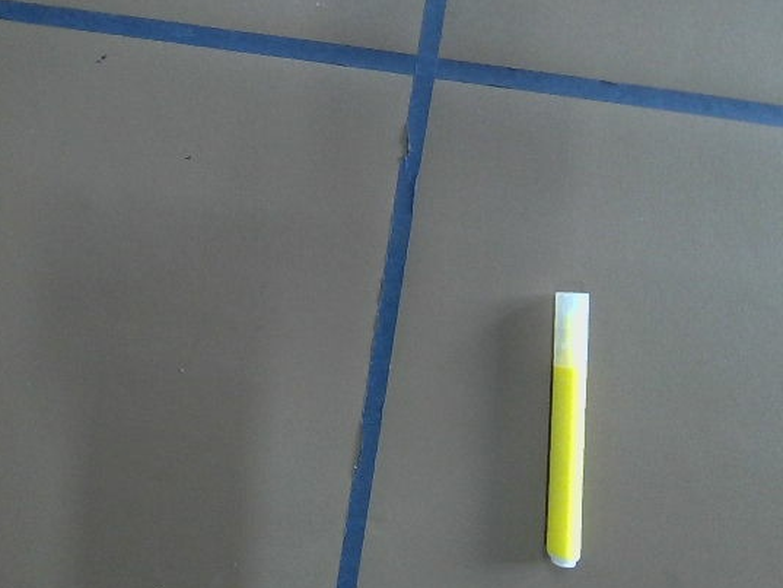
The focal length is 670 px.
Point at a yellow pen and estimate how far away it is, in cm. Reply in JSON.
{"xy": [570, 329], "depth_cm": 32.8}
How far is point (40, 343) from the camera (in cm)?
34.1
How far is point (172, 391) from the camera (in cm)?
34.0
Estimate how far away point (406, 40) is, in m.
0.332
